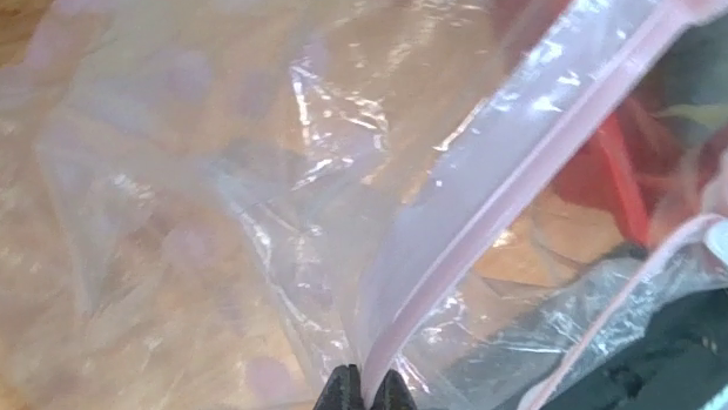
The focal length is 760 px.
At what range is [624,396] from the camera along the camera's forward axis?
515mm

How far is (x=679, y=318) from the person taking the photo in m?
0.534

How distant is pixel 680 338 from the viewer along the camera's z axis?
21.04 inches

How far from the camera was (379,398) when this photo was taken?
0.399 ft
